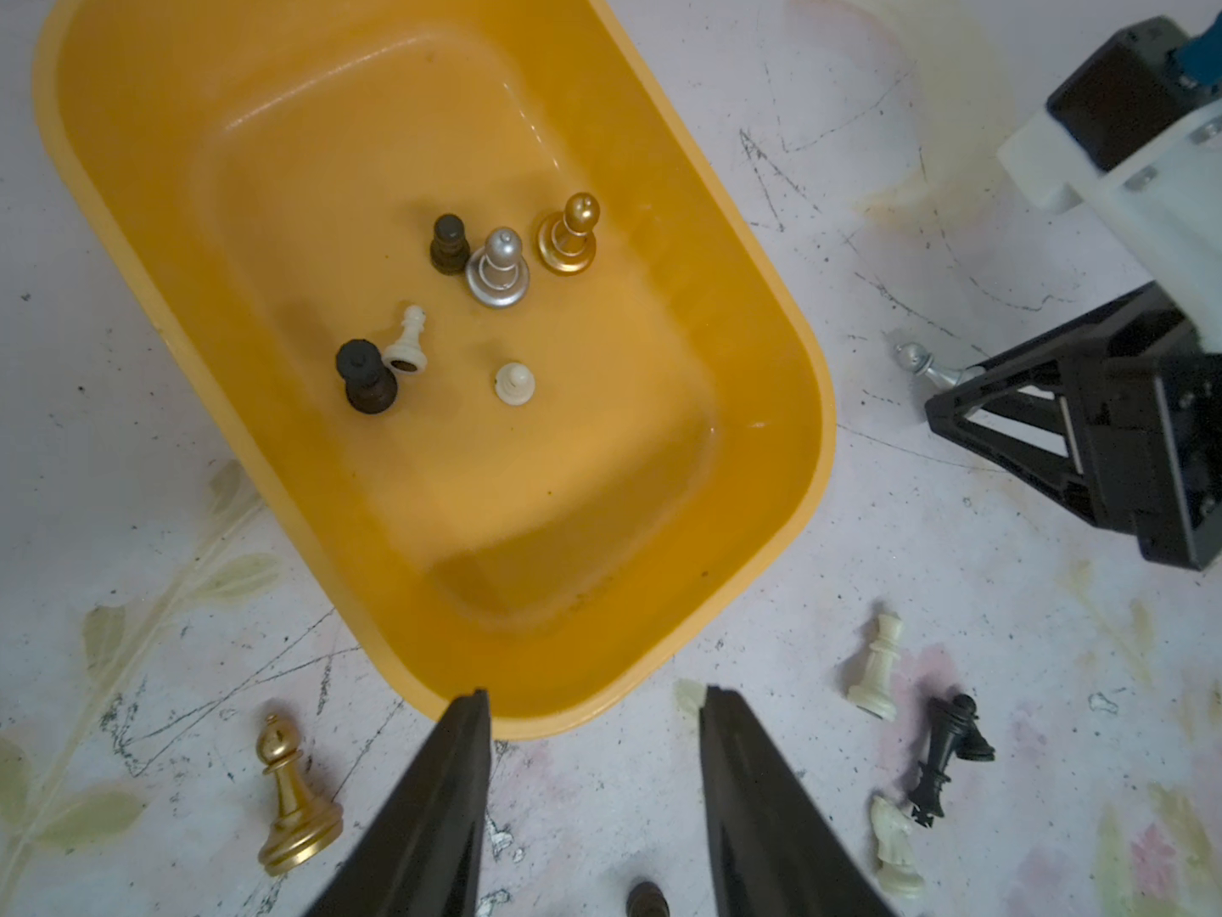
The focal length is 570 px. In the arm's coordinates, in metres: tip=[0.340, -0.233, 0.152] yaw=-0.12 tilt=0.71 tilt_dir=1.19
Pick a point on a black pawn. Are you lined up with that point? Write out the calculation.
Black pawn: at (372, 384)
Spot straight below the gripper: (523, 619)
Error right in the image ≈ -0.055 m
Error up in the image ≈ 0.076 m
Image right, in the arm's axes = (cos(yaw), sin(yaw)) = (cos(-0.12), sin(-0.12)) = (0.993, -0.120)
Image up, in the arm's axes = (-sin(yaw), cos(yaw)) = (0.120, 0.993)
Move = error right × image right + error up × image up = -0.055 × (0.993, -0.120) + 0.076 × (0.120, 0.993) = (-0.045, 0.082) m
Goal = tip + move = (0.340, -0.233) + (-0.045, 0.082) = (0.295, -0.151) m
Length of the move = √((-0.045)² + 0.082²) = 0.094 m
Lined up (within 0.02 m)? 0.094 ≥ 0.02, so no
